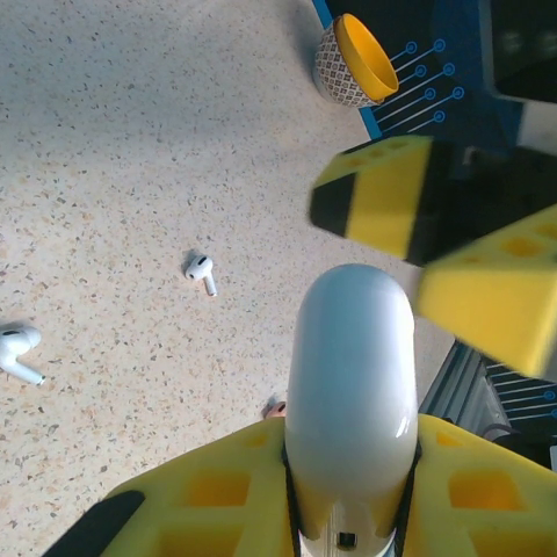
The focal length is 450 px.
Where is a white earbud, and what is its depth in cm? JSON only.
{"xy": [12, 342], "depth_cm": 22.2}
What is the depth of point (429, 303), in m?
0.123
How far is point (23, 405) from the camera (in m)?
0.230
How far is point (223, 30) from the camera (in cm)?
45.9
